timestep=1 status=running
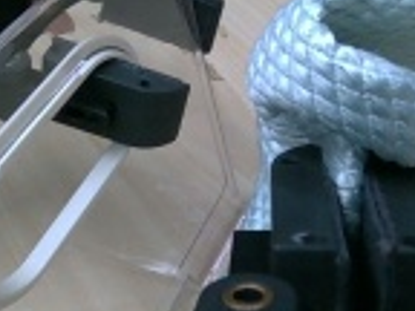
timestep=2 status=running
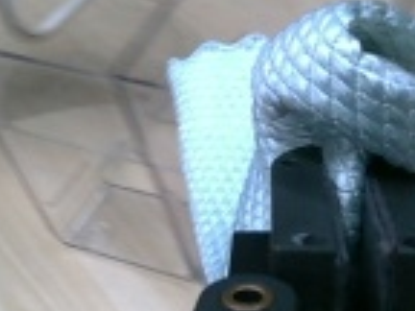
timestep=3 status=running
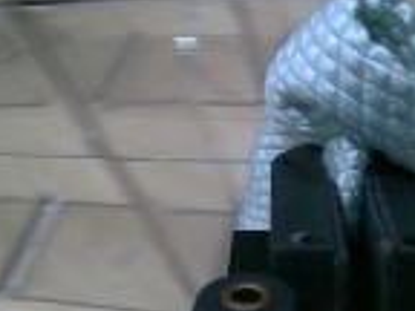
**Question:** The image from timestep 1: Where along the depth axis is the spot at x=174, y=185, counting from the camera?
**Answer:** about 30.3 cm

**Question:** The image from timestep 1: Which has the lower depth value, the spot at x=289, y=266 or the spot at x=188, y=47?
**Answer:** the spot at x=289, y=266

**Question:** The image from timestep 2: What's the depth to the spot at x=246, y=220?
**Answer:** about 9.8 cm

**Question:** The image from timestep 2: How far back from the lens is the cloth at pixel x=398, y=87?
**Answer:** about 8.6 cm

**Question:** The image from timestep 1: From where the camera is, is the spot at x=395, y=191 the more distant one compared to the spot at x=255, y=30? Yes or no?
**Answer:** no

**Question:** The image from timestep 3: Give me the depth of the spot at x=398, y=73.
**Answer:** about 8.7 cm

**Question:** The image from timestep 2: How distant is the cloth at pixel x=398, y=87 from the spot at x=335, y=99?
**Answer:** about 0.9 cm

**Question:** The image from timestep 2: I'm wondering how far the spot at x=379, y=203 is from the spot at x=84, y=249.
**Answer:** about 25.2 cm

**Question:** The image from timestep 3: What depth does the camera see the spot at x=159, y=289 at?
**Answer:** about 21.6 cm

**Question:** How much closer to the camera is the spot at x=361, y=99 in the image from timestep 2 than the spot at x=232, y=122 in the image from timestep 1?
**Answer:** 23.7 cm

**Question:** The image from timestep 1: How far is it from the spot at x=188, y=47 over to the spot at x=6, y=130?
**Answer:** about 7.8 cm

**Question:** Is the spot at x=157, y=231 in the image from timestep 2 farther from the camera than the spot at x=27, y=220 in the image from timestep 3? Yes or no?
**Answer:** yes

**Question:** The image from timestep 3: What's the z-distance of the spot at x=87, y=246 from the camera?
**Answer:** about 23.8 cm

